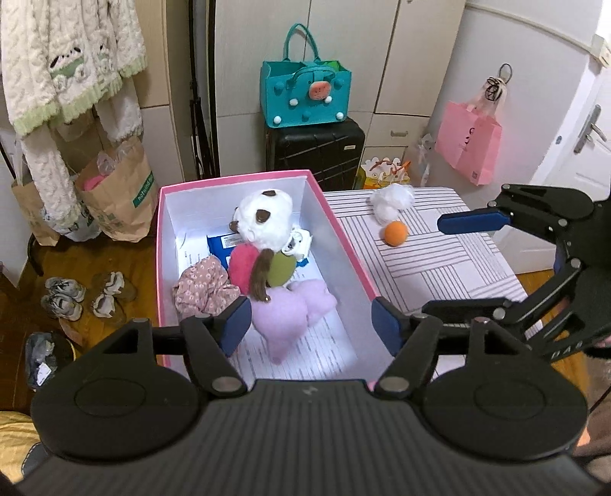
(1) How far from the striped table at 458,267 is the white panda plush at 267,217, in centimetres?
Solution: approx. 34.6 cm
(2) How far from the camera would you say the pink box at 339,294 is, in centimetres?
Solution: approx. 34.6 cm
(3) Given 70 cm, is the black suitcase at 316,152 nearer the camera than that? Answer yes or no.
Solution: no
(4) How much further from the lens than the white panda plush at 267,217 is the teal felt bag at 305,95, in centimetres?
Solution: approx. 52.9 cm
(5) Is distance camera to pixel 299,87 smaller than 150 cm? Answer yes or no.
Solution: yes
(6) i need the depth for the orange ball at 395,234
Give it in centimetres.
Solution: approx. 44.5 cm
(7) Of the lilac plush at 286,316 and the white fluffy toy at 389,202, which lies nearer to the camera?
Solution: the lilac plush
